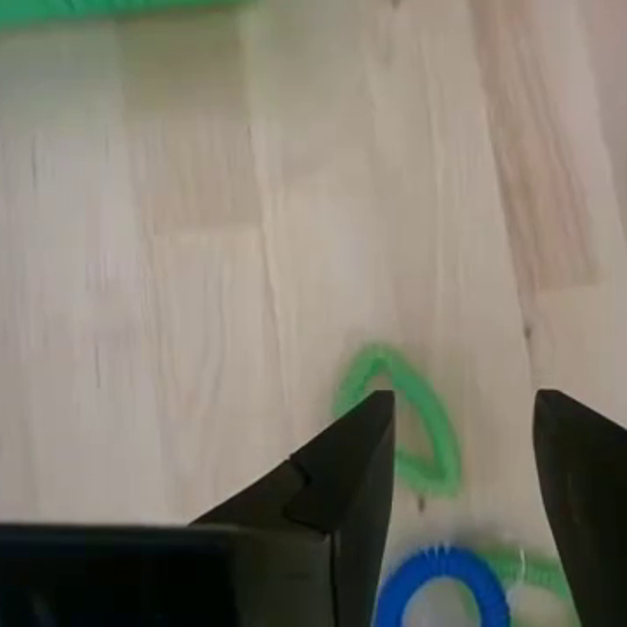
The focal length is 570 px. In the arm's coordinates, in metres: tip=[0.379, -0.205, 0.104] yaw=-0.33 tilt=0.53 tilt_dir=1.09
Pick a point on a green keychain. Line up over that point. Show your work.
Green keychain: at (401, 418)
Spot straight below the gripper: (401, 417)
Error right in the image ~ 0.000 m
Error up in the image ~ -0.001 m
Image right, in the arm's axes = (cos(yaw), sin(yaw)) = (cos(-0.33), sin(-0.33)) = (0.946, -0.324)
Image up, in the arm's axes = (-sin(yaw), cos(yaw)) = (0.324, 0.946)
Move = error right * image right + error up * image up = 0.000 * (0.946, -0.324) + (-0.001) * (0.324, 0.946) = (0.000, -0.001) m
Target = tip + move = (0.379, -0.205) + (0.000, -0.001) = (0.379, -0.206) m
Distance to move = sqrt(0.000**2 + (-0.001)**2) = 0.001 m
Lined up before the move (within 0.02 m)? 0.001 < 0.02, so yes
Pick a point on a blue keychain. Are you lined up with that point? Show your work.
Blue keychain: at (441, 589)
Spot straight below the gripper: (401, 417)
Error right in the image ~ 0.014 m
Error up in the image ~ -0.061 m
Image right, in the arm's axes = (cos(yaw), sin(yaw)) = (cos(-0.33), sin(-0.33)) = (0.946, -0.324)
Image up, in the arm's axes = (-sin(yaw), cos(yaw)) = (0.324, 0.946)
Move = error right * image right + error up * image up = 0.014 * (0.946, -0.324) + (-0.061) * (0.324, 0.946) = (-0.007, -0.062) m
Target = tip + move = (0.379, -0.205) + (-0.007, -0.062) = (0.372, -0.267) m
Distance to move = sqrt((-0.007)**2 + (-0.062)**2) = 0.062 m
Lined up (within 0.02 m)? 0.062 >= 0.02, so no
